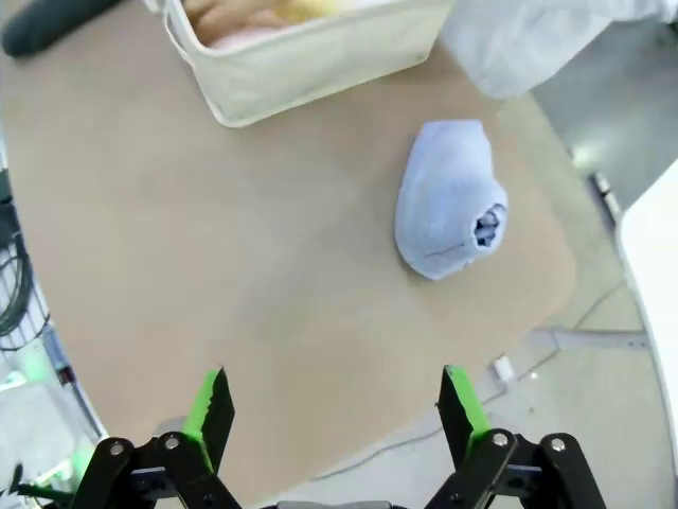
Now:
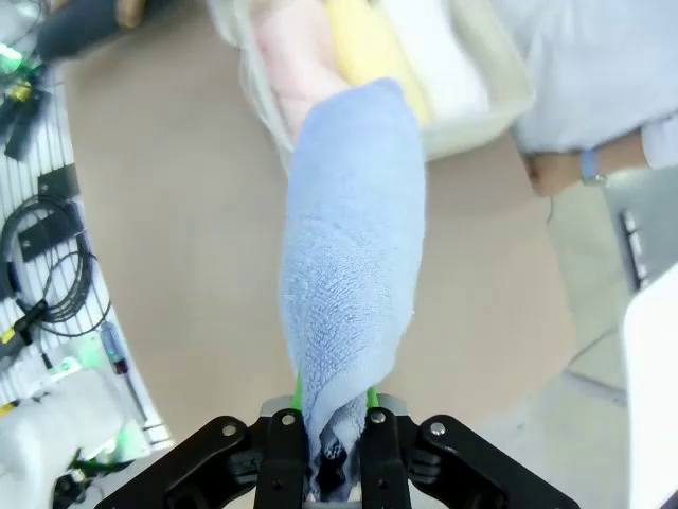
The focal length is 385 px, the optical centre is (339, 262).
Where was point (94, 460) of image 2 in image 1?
[50, 487]
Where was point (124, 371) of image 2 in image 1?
[70, 380]
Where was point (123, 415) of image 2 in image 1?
[74, 432]
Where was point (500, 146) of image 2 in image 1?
[442, 63]
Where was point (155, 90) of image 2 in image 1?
[79, 63]
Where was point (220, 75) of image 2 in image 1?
[142, 37]
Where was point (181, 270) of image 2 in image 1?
[106, 232]
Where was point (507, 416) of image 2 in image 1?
[515, 402]
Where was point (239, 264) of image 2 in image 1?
[167, 214]
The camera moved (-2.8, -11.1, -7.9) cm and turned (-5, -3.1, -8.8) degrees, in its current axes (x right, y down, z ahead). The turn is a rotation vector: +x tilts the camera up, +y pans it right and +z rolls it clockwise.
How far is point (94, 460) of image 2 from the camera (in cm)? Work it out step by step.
Match in image 1: (50, 487)
Lens distortion: too large to triangulate
Depth by eye ~ 49.6 cm
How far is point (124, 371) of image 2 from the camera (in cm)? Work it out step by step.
Match in image 1: (70, 380)
Lens distortion: too large to triangulate
Depth by eye ~ 56.1 cm
